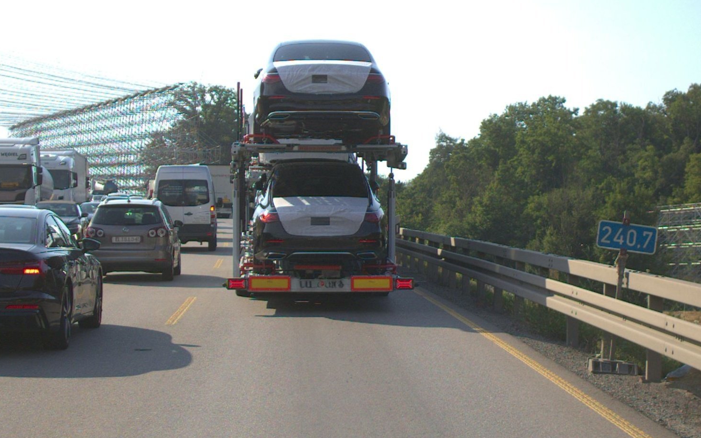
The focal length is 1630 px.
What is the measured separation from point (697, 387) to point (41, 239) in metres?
6.17

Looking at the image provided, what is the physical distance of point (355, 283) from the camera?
2174cm

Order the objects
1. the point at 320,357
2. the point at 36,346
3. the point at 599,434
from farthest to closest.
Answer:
the point at 36,346 > the point at 320,357 > the point at 599,434

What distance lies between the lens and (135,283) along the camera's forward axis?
96.6 feet

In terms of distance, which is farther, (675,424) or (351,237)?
(351,237)

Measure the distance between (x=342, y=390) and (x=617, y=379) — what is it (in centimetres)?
267

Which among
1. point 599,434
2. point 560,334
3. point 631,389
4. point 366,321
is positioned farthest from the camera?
point 366,321

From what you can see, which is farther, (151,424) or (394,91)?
(394,91)

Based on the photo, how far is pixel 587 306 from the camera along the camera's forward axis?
648 inches

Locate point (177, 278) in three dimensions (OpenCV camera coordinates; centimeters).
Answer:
(-329, 112, 3100)

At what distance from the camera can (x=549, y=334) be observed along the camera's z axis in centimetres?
1922

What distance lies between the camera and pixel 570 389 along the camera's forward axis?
13.4 m

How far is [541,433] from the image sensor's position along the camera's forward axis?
432 inches

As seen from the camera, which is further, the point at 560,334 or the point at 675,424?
the point at 560,334

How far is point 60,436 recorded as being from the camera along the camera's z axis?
34.7 feet

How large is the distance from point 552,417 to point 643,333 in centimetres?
204

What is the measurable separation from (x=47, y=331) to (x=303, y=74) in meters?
7.28

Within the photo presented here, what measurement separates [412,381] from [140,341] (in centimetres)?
469

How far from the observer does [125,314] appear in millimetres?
21649

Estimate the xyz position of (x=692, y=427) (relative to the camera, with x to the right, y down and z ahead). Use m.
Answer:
(2.46, 1.49, 11.74)

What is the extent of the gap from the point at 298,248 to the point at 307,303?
276 centimetres

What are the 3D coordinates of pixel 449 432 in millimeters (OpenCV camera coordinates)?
(665, 1430, 10970)

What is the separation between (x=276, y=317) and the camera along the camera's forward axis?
21.0 meters
